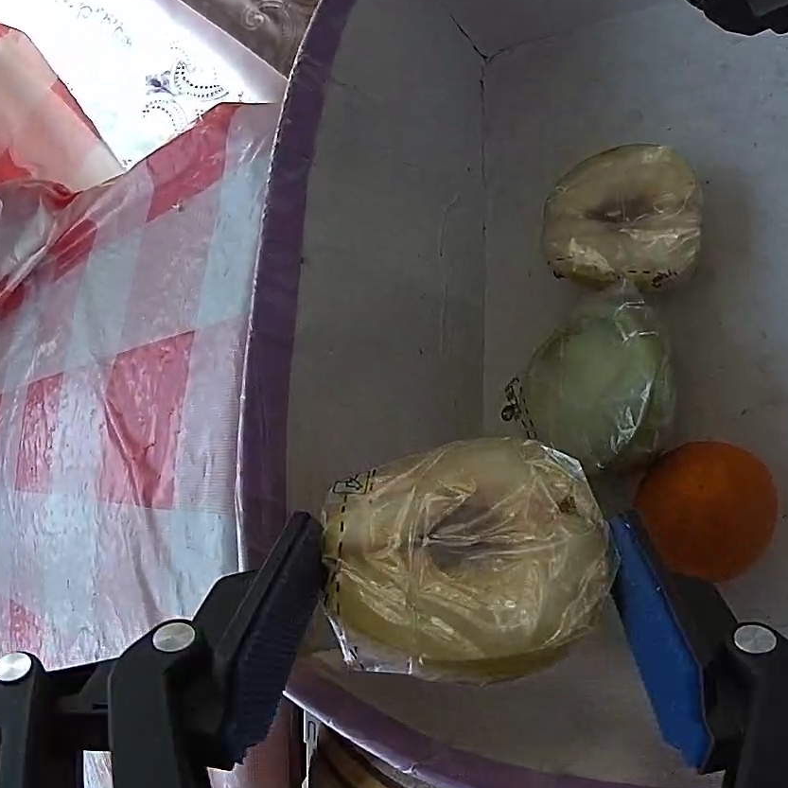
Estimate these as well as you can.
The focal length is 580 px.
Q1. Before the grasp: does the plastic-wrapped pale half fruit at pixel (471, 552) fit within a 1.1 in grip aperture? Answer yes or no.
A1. no

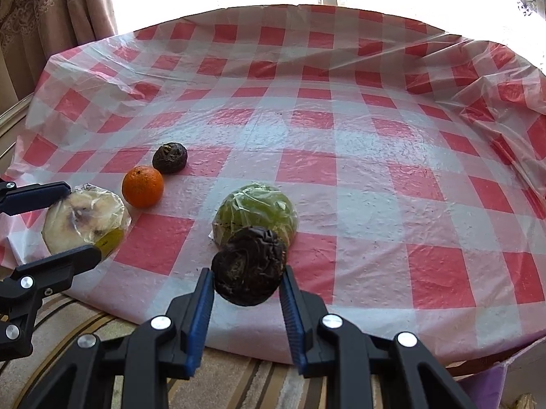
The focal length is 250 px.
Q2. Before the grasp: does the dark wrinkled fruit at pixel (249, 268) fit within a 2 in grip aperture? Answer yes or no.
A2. yes

